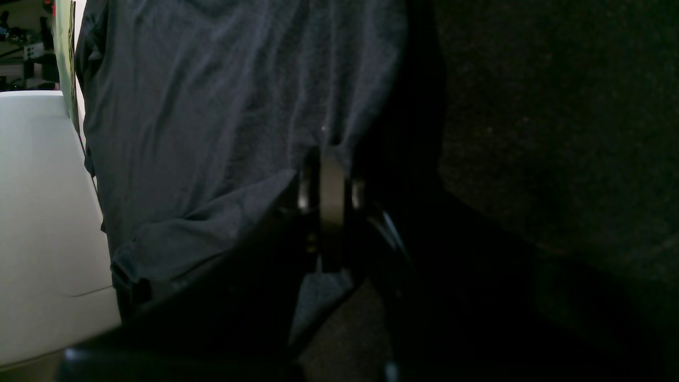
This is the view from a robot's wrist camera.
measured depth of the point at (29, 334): 0.544 metres.
